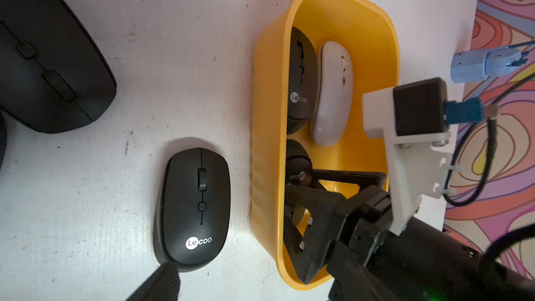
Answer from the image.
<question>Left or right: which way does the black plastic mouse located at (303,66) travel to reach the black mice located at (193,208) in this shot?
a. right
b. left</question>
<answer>b</answer>
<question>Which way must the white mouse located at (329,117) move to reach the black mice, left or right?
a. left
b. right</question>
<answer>a</answer>
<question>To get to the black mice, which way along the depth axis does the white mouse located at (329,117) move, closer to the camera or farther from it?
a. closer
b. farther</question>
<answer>a</answer>
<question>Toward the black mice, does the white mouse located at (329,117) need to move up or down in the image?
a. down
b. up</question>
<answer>a</answer>
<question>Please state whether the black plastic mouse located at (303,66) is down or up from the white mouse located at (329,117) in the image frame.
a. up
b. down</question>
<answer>a</answer>
